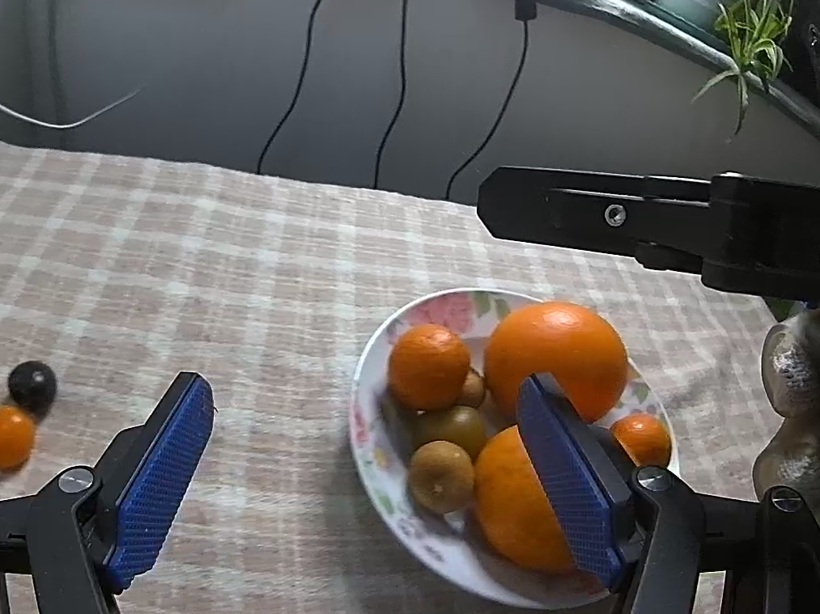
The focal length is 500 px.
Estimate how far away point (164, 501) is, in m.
0.08
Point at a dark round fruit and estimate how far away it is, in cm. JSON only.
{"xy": [33, 386], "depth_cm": 18.4}
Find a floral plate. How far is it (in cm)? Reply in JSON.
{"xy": [376, 473], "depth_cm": 18.3}
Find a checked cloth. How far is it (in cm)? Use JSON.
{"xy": [180, 277], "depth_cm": 27.6}
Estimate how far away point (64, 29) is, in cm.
41.4
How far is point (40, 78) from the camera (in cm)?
44.3
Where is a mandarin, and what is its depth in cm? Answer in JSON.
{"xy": [429, 364], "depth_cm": 20.6}
